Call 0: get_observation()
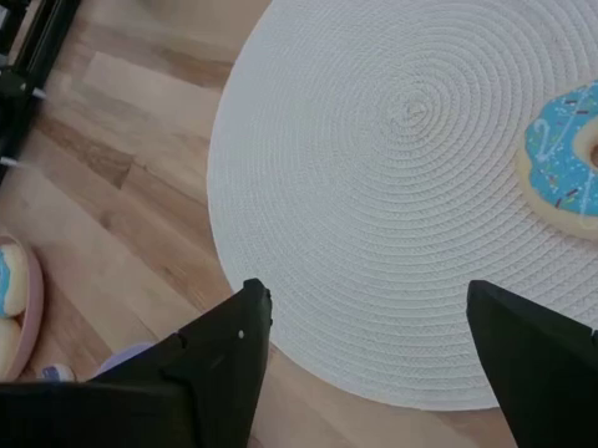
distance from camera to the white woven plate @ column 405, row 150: 25.8 cm.
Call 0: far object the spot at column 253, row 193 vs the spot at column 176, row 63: The spot at column 176, row 63.
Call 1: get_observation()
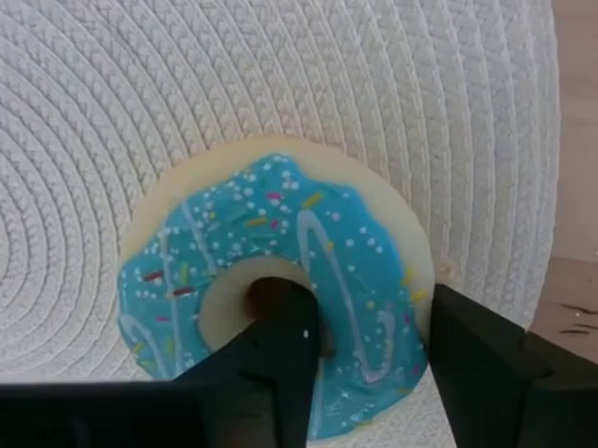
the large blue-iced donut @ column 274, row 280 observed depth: 9.2 cm.
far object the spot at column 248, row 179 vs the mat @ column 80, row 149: The mat @ column 80, row 149.
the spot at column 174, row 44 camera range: 10.7 cm.
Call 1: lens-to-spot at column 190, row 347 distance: 9.6 cm.
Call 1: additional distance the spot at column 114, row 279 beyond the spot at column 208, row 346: 3.6 cm.
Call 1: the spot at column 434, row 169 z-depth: 10.5 cm.
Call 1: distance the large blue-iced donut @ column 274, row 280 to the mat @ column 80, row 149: 7.2 cm.
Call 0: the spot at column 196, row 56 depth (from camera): 41.6 cm.
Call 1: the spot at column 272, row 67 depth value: 10.4 cm.
